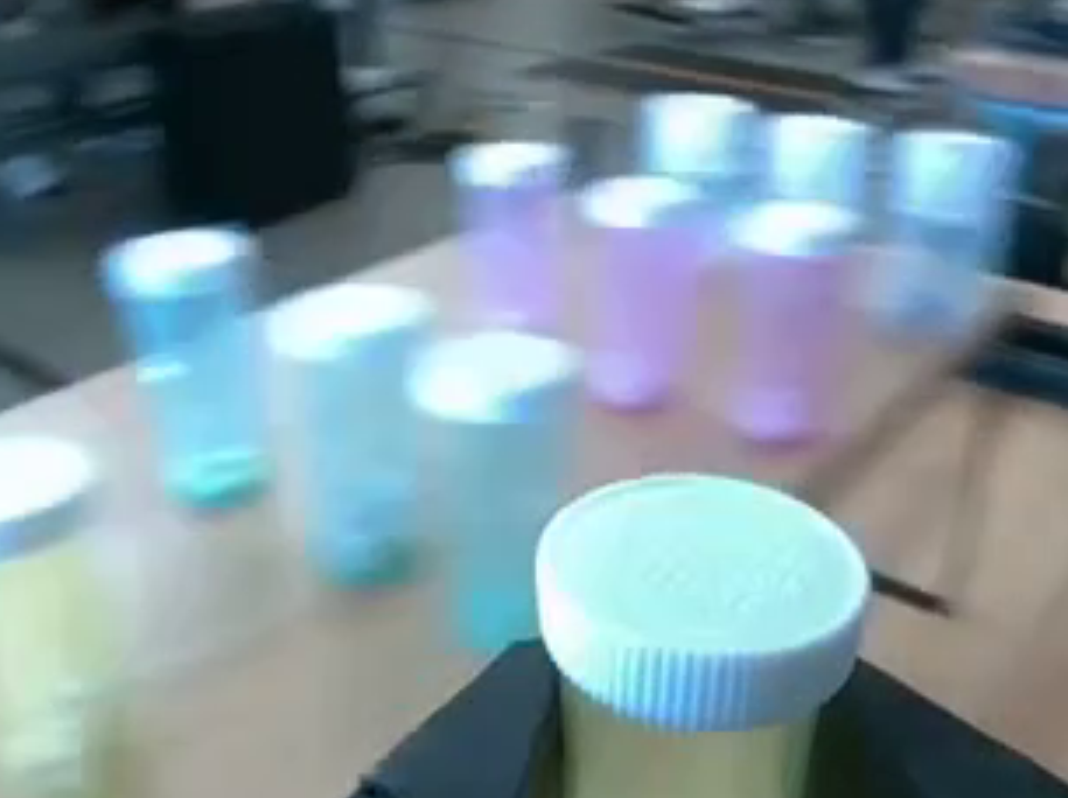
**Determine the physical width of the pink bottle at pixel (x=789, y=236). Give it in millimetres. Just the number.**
27

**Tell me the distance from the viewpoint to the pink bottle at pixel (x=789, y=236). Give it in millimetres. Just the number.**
280

